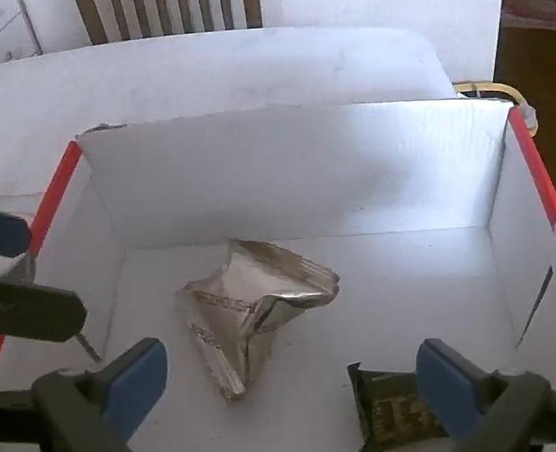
Say whether the point at [117, 129] sits closer to the lens than the point at [546, 30] does. Return a boolean.
Answer:
true
nearer the camera? the point at [365, 12] or the point at [229, 441]
Answer:
the point at [229, 441]
distance camera the small dark packet @ [391, 410]
Answer:
9.7in
Could you check if the crumpled silver-gold snack packet @ [256, 307] is closer to the camera than 20in? Return a boolean.
Answer:
true
What distance separates the point at [263, 417] from the point at [546, 30]?
Answer:
94.2in
